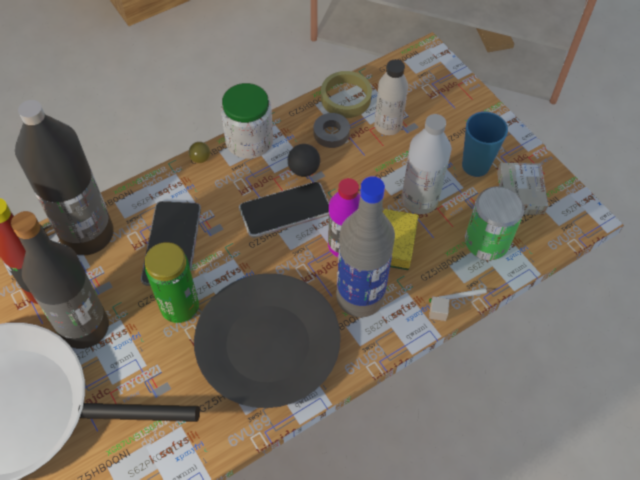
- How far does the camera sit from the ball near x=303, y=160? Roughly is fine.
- 4 feet.
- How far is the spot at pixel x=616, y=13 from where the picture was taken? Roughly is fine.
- Somewhere near 9 feet.
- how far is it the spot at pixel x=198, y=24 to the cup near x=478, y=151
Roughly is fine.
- The distance is about 5 feet.
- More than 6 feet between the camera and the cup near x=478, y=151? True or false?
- false
